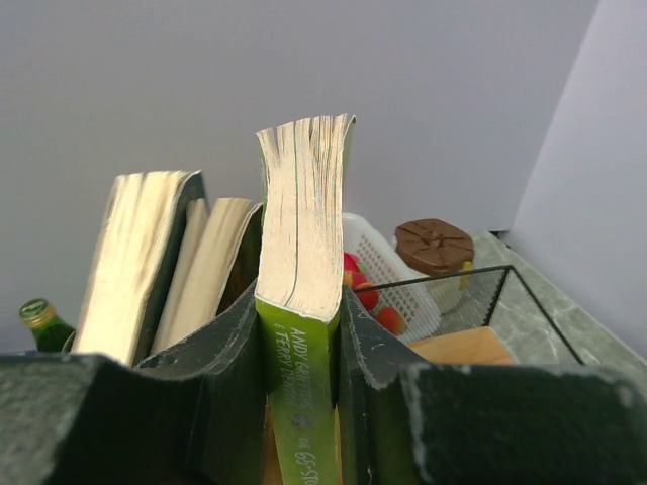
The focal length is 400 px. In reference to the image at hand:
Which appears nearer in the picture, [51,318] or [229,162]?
[51,318]

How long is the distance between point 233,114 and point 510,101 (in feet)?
1.374

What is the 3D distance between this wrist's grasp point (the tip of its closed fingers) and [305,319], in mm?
40

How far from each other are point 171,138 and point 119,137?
5.5 centimetres

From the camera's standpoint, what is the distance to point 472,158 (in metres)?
0.652

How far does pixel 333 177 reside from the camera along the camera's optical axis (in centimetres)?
14.0

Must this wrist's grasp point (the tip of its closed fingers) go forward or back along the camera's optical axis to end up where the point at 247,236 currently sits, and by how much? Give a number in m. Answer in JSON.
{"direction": "forward", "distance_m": 0.055}

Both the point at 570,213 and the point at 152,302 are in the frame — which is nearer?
the point at 152,302

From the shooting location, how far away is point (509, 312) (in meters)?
0.627

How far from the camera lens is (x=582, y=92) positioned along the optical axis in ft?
1.944

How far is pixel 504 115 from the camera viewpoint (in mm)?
615

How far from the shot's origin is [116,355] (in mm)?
131

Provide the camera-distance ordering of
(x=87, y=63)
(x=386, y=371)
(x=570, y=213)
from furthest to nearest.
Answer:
(x=570, y=213) > (x=87, y=63) > (x=386, y=371)

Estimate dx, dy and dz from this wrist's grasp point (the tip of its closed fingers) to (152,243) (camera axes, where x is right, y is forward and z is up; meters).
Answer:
(-0.068, 0.022, 0.019)

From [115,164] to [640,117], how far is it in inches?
26.78

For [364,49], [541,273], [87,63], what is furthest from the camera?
[541,273]

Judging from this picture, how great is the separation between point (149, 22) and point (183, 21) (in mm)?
33

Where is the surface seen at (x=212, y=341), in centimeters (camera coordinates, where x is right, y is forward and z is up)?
(-2.5, 8.9, -2.2)

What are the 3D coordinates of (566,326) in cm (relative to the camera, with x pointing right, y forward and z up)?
(37.8, 60.5, -12.6)

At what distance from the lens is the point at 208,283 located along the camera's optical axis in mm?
169

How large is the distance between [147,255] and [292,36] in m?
0.369

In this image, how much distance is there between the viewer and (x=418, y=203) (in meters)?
0.680

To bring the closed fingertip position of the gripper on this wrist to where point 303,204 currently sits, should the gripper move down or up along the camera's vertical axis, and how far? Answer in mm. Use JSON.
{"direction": "up", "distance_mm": 31}

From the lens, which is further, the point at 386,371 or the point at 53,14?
the point at 53,14

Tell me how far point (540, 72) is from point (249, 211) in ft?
1.876

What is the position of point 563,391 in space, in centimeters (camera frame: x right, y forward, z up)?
(2.0, 3.2, -1.2)

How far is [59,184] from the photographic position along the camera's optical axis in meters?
0.450
